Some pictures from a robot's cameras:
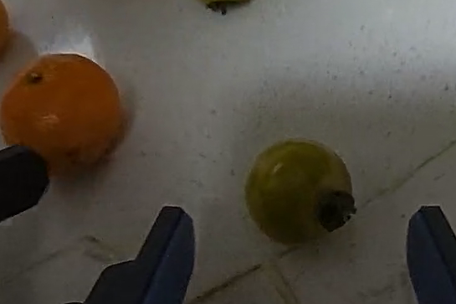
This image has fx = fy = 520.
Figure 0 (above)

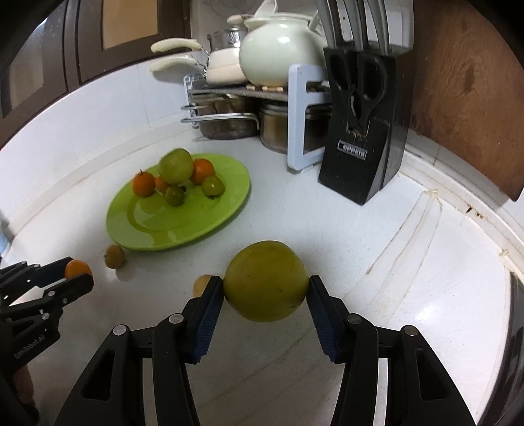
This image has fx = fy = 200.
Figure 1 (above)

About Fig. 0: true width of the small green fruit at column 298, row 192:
2.9 cm
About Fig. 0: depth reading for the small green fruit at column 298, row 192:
12.8 cm
